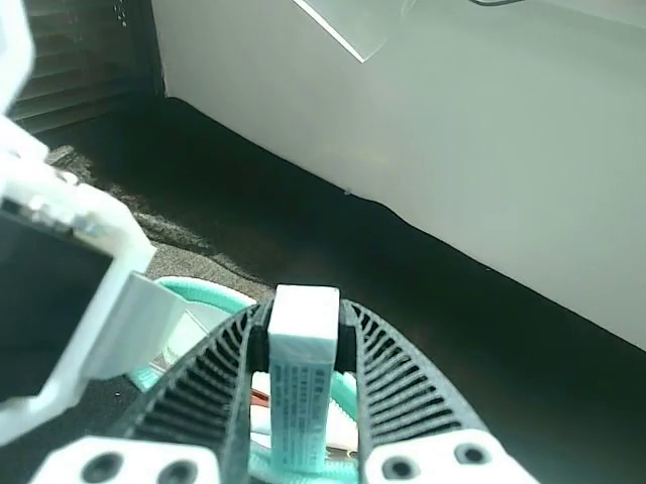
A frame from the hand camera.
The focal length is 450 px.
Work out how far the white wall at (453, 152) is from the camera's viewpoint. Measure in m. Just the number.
0.42

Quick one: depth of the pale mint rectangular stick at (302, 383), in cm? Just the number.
12

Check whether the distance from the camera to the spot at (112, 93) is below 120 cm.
Yes.

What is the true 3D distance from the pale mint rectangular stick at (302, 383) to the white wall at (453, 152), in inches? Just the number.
14

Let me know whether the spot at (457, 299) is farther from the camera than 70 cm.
No.

